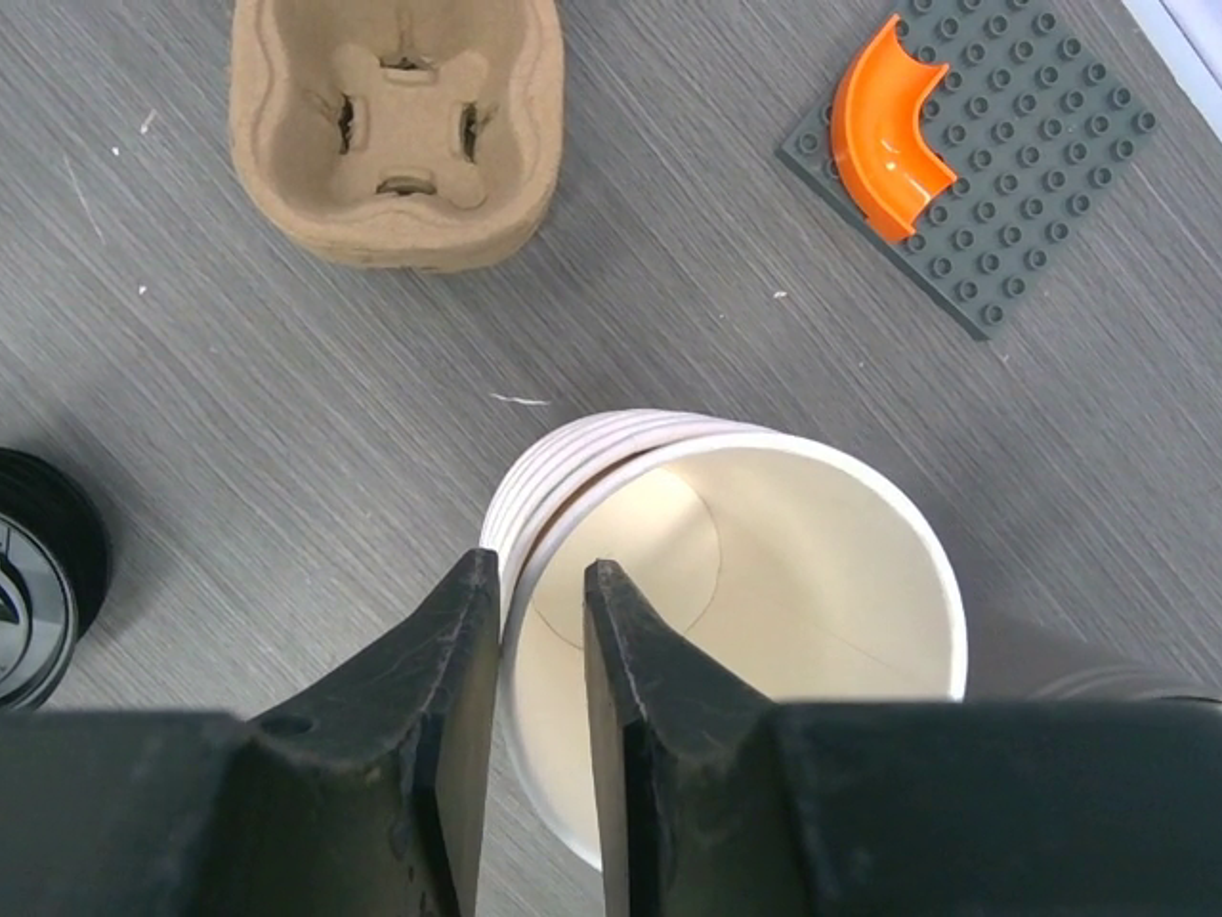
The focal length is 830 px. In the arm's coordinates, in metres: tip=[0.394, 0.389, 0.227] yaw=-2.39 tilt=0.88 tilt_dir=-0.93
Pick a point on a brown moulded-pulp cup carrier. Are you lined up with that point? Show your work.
Brown moulded-pulp cup carrier: pixel (400, 94)
Where the gripper would land if lowered vertically: (538, 569)
Error right in the picture ~ -0.034 m
Error up in the picture ~ 0.156 m
Picture right, in the arm's axes = (cos(yaw), sin(yaw)) = (cos(-2.39), sin(-2.39)) = (-0.731, -0.683)
Picture up, in the arm's axes = (-sin(yaw), cos(yaw)) = (0.683, -0.731)
Move = error right * picture right + error up * picture up = -0.034 * (-0.731, -0.683) + 0.156 * (0.683, -0.731) = (0.131, -0.091) m
Goal = tip + move = (0.394, 0.389) + (0.131, -0.091) = (0.525, 0.298) m
Length of the move = sqrt(0.131**2 + (-0.091)**2) = 0.160 m
Lined up (within 0.02 m)? 0.160 >= 0.02, so no
